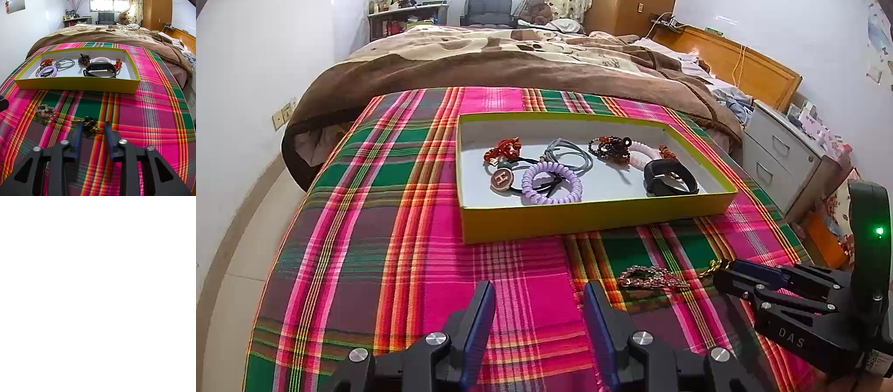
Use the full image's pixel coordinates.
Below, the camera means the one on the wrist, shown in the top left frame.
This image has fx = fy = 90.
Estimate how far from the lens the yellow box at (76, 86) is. 0.162 m
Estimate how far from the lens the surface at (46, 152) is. 0.063 m
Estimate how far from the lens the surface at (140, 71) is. 0.219 m
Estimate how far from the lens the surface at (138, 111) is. 0.142 m
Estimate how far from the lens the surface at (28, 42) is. 1.065 m
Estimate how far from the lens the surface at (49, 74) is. 0.207 m
